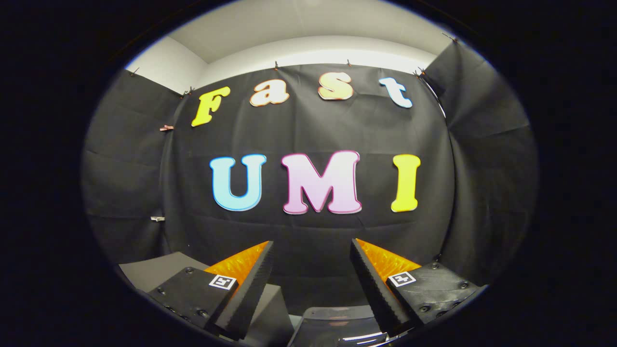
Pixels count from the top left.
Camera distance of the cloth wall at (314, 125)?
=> 69 cm, roughly.
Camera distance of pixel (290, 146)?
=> 69 cm, roughly.
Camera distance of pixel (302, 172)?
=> 67 cm, roughly.
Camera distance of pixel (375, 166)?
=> 66 cm, roughly.
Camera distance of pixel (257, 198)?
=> 67 cm, roughly.
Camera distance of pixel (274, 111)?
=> 71 cm, roughly.
